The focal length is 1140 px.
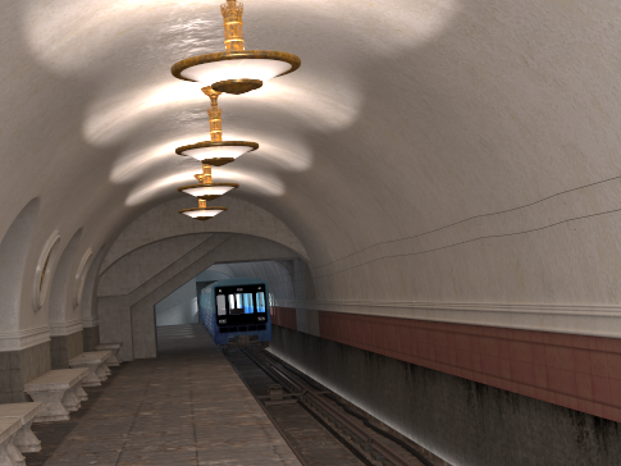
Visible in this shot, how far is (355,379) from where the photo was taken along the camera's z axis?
2397 cm

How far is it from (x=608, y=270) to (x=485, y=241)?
10.8 ft

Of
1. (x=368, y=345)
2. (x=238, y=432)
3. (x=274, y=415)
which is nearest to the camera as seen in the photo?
(x=238, y=432)

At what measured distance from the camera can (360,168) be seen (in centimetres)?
1599

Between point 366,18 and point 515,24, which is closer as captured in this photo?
point 515,24

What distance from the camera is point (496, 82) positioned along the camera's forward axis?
933 centimetres

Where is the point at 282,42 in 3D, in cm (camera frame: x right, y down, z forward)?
(-28, -188, 1118)

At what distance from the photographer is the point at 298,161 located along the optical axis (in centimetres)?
1863

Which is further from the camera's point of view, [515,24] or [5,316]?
[5,316]

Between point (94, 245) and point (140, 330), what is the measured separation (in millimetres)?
7078

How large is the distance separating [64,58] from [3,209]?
294 cm

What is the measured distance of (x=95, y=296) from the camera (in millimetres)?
27814

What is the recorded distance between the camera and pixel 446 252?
14.3 metres

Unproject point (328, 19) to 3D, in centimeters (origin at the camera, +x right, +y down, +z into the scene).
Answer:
(16, -189, 1003)

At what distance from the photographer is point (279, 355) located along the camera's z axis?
140 ft

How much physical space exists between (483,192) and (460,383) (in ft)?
12.8

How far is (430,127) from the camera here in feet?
38.6

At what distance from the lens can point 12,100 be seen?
9.33 metres

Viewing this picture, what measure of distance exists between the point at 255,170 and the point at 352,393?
571 cm

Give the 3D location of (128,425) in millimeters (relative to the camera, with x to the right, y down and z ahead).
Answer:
(-2235, 2365, 13905)

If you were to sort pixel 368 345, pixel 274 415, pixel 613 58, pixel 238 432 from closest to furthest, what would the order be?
pixel 613 58 < pixel 238 432 < pixel 368 345 < pixel 274 415

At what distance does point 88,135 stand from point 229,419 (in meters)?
3.85

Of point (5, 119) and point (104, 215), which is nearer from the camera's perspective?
point (5, 119)
